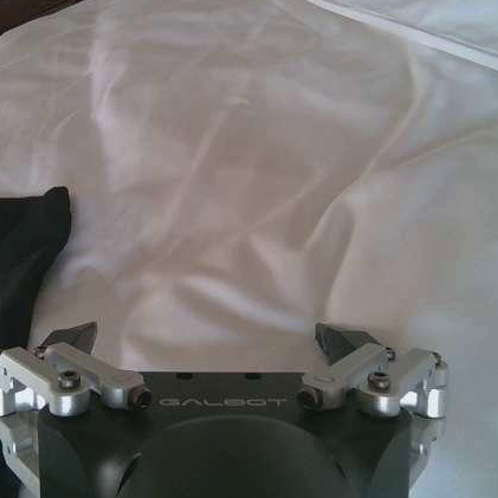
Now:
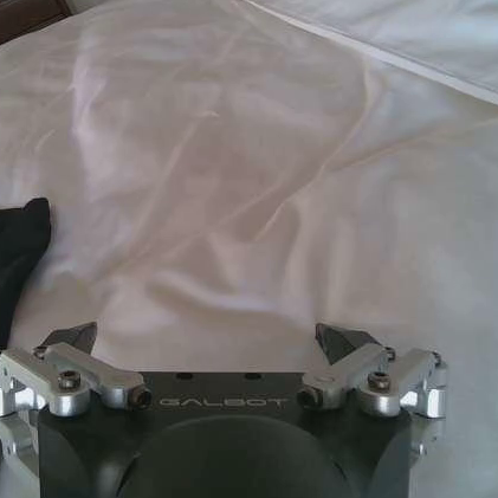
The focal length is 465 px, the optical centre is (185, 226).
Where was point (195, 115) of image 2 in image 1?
[225, 102]
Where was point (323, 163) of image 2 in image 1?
[372, 157]
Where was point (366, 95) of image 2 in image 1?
[414, 84]
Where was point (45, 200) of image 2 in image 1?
[65, 189]
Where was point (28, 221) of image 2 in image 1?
[47, 211]
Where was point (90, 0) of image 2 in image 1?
out of view
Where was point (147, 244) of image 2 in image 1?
[176, 239]
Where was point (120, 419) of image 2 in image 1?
on the gripper
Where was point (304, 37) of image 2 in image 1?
[339, 22]
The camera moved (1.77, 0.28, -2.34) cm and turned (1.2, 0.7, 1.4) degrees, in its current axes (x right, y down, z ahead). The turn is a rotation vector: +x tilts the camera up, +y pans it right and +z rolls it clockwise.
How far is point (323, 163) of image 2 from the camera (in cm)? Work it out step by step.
Same point in image 1: (372, 157)
Lens distortion: small
Without the rotation = (372, 157) rotated by (-1.2, -0.7, -1.4) degrees = (363, 163)
Parallax in x = 363 - 323 = 40 px
Pixels from centre = 363 - 185 = 178 px
Depth = (focal length * move right - pixels from centre * move ahead) / parallax = (465 * 1.77 - 178 * (-2.34)) / 40 = (823.05 - (-416.52)) / 40 = 1239.57 / 40 = 31.0 cm
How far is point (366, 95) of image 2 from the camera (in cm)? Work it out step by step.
Same point in image 1: (414, 84)
Lens distortion: small
Without the rotation = (414, 84) rotated by (-1.2, -0.7, -1.4) degrees = (402, 90)
Parallax in x = 402 - 366 = 36 px
Pixels from centre = 402 - 185 = 217 px
Depth = (focal length * move right - pixels from centre * move ahead) / parallax = (465 * 1.77 - 217 * (-2.34)) / 36 = (823.05 - (-507.78)) / 36 = 1330.83 / 36 = 37.0 cm
